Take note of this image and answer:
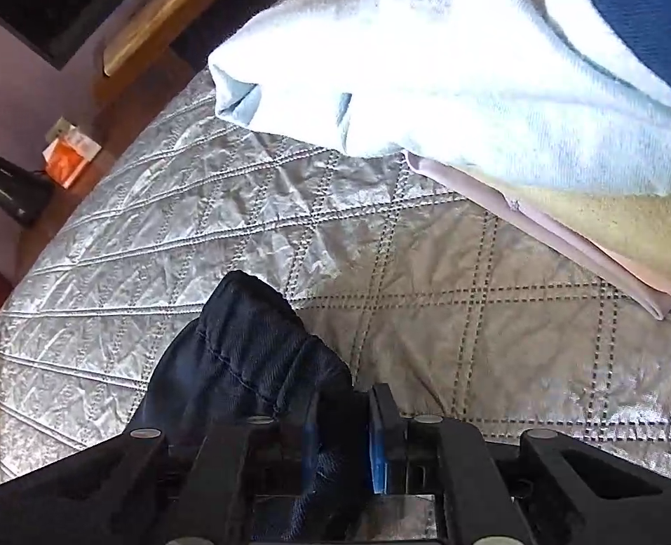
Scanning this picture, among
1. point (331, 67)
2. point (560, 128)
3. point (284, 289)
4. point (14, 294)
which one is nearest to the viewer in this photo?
point (560, 128)

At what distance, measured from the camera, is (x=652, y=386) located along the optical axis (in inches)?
5.39

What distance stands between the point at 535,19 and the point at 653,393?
119 millimetres

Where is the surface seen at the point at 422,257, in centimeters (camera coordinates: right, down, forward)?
(3.6, -0.6, 21.7)

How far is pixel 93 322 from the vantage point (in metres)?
0.368

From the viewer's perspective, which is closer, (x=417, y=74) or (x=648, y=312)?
(x=417, y=74)

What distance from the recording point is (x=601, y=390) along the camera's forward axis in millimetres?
147

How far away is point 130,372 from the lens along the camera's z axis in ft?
1.003

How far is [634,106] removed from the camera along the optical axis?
68 mm

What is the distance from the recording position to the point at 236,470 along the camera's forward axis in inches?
3.02

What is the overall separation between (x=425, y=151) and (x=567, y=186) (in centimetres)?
4.0

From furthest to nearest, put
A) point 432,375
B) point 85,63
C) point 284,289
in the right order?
point 85,63, point 284,289, point 432,375

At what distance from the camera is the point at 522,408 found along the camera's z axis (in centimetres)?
16.1

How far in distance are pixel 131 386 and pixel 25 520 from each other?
0.852 ft

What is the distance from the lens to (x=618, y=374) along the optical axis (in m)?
0.146

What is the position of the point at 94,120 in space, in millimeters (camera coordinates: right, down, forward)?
(-614, -386, 1194)

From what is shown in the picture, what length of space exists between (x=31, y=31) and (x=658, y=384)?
1.121 meters

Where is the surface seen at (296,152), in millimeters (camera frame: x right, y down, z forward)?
(-24, -73, 316)

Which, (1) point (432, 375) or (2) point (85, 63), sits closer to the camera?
(1) point (432, 375)

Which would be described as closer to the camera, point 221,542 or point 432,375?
point 221,542

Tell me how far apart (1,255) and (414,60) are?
1446 millimetres

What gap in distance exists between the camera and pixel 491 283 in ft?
0.631

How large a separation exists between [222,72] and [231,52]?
0.044 ft
